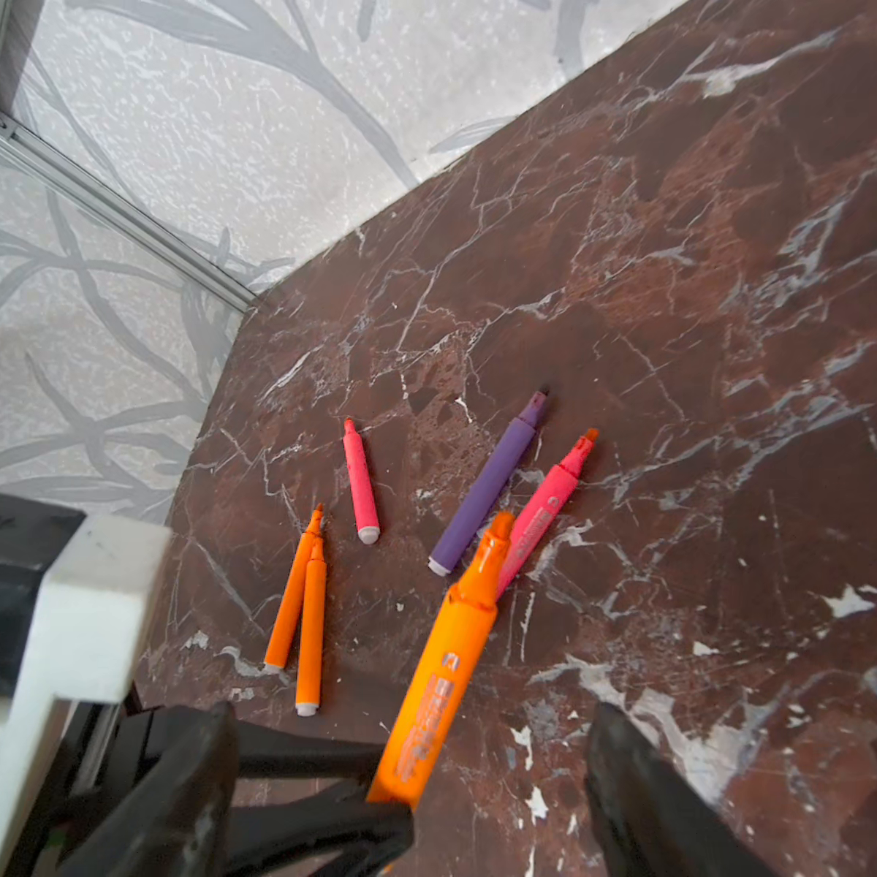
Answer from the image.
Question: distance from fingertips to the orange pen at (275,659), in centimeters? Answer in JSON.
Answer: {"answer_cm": 30.2}

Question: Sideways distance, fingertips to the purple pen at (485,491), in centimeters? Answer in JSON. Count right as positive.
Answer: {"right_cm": 4.9}

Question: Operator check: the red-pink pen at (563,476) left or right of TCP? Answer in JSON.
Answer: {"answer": "right"}

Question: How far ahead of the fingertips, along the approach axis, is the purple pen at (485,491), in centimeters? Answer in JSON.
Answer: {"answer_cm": 18.4}

